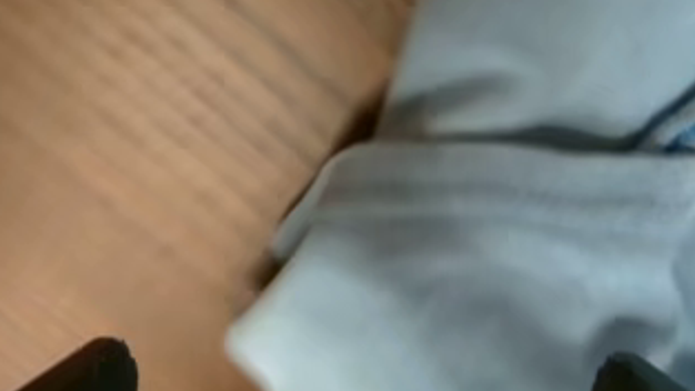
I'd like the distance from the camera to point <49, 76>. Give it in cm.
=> about 16.9 cm
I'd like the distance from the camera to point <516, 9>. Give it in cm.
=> about 14.0 cm
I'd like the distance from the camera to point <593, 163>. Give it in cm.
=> about 15.4 cm
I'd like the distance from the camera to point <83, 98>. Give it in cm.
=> about 17.1 cm
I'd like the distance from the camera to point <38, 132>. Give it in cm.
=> about 17.9 cm
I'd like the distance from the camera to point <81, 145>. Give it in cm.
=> about 17.9 cm
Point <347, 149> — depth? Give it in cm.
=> about 16.6 cm
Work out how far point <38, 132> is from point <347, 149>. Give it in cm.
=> about 7.7 cm
